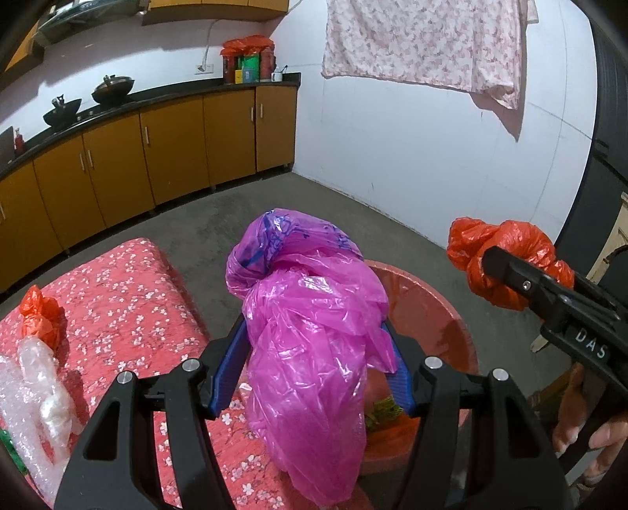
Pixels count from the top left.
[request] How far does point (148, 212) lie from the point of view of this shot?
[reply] Close to 135.3 centimetres.
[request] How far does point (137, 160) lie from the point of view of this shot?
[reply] Close to 108.0 centimetres.
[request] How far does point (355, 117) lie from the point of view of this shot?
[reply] Close to 132.4 centimetres.
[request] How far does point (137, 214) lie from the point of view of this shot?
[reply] Close to 125.2 centimetres.
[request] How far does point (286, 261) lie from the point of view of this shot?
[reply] Close to 10.5 centimetres.
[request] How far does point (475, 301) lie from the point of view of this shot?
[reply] Close to 93.4 centimetres.
